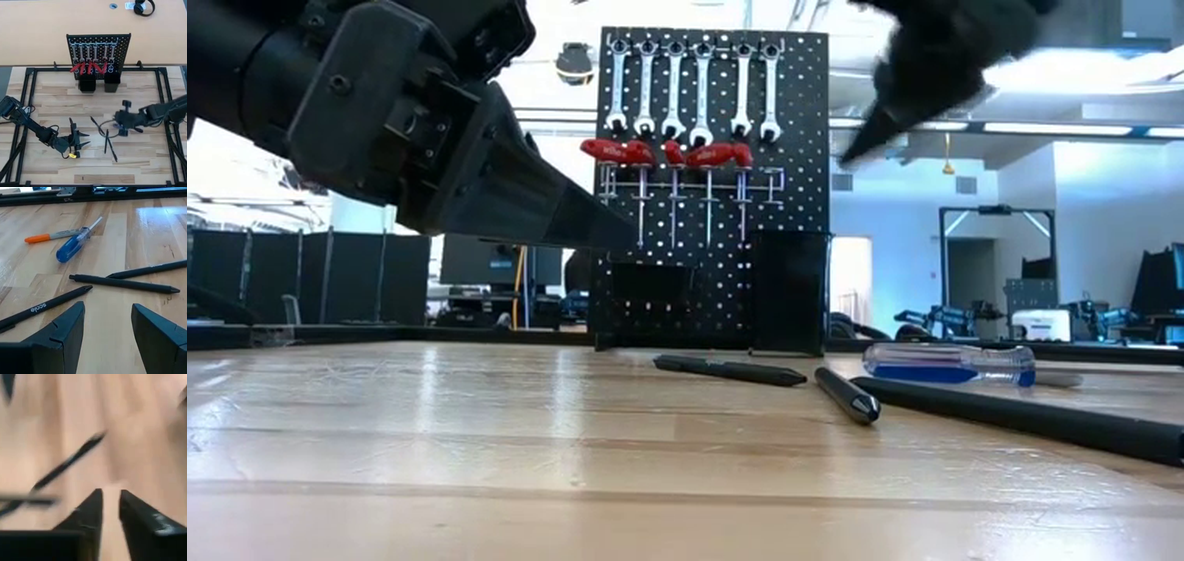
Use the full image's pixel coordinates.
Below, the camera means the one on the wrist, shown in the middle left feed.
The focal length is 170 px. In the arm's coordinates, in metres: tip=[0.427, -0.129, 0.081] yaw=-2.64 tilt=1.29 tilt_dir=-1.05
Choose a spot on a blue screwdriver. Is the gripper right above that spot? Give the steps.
Blue screwdriver: at (73, 239)
Spot straight below the gripper: (110, 366)
Offset right in the image ~ -0.048 m
Offset up in the image ~ 0.205 m
Image right, in the arm's axes = (cos(yaw), sin(yaw)) = (cos(-2.64), sin(-2.64)) = (-0.877, -0.481)
Image up, in the arm's axes = (-sin(yaw), cos(yaw)) = (0.481, -0.877)
Move = offset right * image right + offset up * image up = -0.048 * (-0.877, -0.481) + 0.205 * (0.481, -0.877) = (0.141, -0.157) m
Target = tip + move = (0.427, -0.129) + (0.141, -0.157) = (0.568, -0.286) m
Length of the move = sqrt(0.141**2 + (-0.157)**2) = 0.211 m
Lined up (within 0.02 m)? 0.211 >= 0.02, so no
